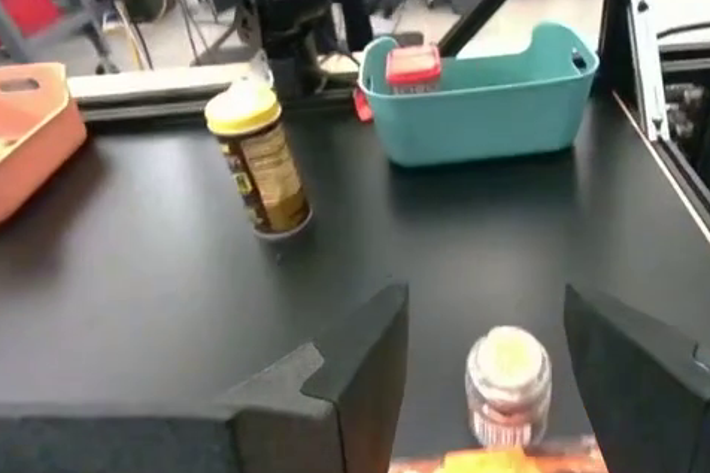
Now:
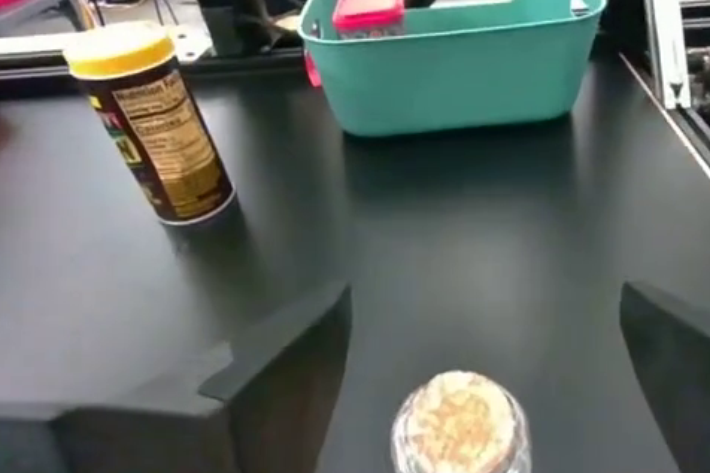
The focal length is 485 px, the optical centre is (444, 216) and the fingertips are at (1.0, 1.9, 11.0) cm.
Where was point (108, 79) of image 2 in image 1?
[238, 133]
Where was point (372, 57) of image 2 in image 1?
[418, 109]
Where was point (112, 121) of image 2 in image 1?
[235, 162]
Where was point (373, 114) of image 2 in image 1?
[417, 149]
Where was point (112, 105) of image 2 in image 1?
[237, 150]
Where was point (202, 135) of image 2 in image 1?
[293, 168]
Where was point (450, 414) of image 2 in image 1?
[505, 349]
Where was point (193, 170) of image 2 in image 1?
[287, 196]
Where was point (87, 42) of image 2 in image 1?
[218, 106]
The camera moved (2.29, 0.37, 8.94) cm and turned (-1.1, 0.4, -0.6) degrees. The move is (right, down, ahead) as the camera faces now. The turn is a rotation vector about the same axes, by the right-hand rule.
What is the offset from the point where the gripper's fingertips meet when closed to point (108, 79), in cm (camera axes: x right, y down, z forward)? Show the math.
Same point in image 1: (238, 133)
Lens distortion: small
With the camera's turn undone = (238, 133) rotated by (1.1, -0.4, 0.6) degrees = (234, 121)
Parallax in x = 234 - 108 = 126 px
Pixels from centre = 234 - 444 = -210 px
Depth = (focal length * move right - pixels from centre * move ahead) / parallax = (485 * 2.29 - (-210) * 8.94) / 126 = (1110.65 - (-1877.4)) / 126 = 2988.05 / 126 = 23.7 cm
Right of the camera: about -16.6 cm
Down from the camera: about -6.8 cm
Offset = (right, down, depth) - fingertips = (-16.6, -6.8, 23.7) - (1.0, 1.9, 11.0) = (-17.6, -8.7, 12.7) cm
If I closed now, would that point be between the fingertips? no
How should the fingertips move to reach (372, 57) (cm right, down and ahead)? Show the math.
Same point in image 1: (418, 109)
Lens distortion: small
With the camera's turn undone = (418, 109) rotated by (1.1, -0.4, 0.6) degrees = (416, 99)
Parallax in x = 416 - 372 = 44 px
Pixels from centre = 416 - 444 = -28 px
Depth = (focal length * move right - pixels from centre * move ahead) / parallax = (485 * 2.29 - (-28) * 8.94) / 44 = (1110.65 - (-250.32)) / 44 = 1360.97 / 44 = 30.9 cm
Right of the camera = (x - centre x) * depth / focal length = (372 - 444) * 30.9 / 485 = -4.6 cm
Down from the camera = (y - centre y) * depth / focal length = (57 - 216) * 30.9 / 485 = -10.1 cm
Offset = (right, down, depth) - fingertips = (-4.6, -10.1, 30.9) - (1.0, 1.9, 11.0) = (-5.6, -12.0, 19.9) cm
If I closed now, would that point be between the fingertips? no
